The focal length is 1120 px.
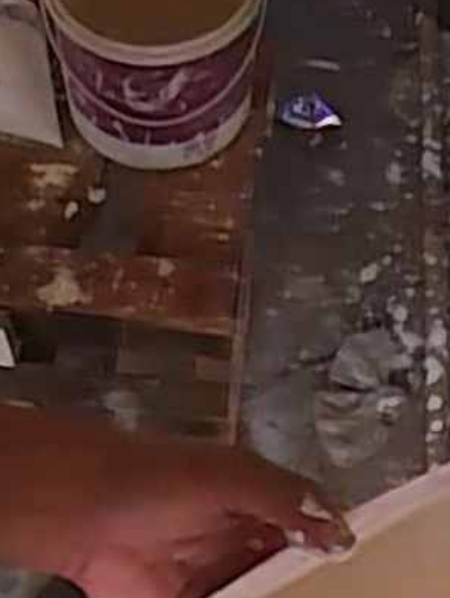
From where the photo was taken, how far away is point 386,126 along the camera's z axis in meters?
1.728

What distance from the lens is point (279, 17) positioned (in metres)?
1.805

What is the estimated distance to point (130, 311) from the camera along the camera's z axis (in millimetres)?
951

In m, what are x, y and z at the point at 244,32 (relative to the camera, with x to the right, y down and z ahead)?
(0.015, -0.216, 0.892)

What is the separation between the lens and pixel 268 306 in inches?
62.91

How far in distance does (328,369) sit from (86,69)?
2.433 feet

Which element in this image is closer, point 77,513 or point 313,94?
point 77,513

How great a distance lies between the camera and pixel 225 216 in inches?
40.02

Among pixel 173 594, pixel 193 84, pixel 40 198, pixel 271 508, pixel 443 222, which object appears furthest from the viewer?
pixel 443 222

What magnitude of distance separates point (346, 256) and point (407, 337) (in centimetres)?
16.6

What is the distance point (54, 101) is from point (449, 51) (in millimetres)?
974

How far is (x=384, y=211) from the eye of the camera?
167.7 centimetres

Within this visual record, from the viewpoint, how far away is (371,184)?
1691 mm

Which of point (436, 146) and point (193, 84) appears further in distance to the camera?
point (436, 146)

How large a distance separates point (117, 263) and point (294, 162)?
0.789 m

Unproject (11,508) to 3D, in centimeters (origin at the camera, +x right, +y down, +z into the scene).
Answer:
(-8.7, 8.4, 47.9)

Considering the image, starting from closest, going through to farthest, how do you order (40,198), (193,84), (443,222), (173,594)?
(173,594) < (193,84) < (40,198) < (443,222)

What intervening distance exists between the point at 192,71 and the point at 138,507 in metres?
0.504

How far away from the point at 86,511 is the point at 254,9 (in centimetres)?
54.7

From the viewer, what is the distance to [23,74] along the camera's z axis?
1.029 metres

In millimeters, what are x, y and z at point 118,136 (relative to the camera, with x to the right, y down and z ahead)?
(-95, -146, 999)

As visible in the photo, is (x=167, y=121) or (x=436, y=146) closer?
(x=167, y=121)

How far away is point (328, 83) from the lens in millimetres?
1760
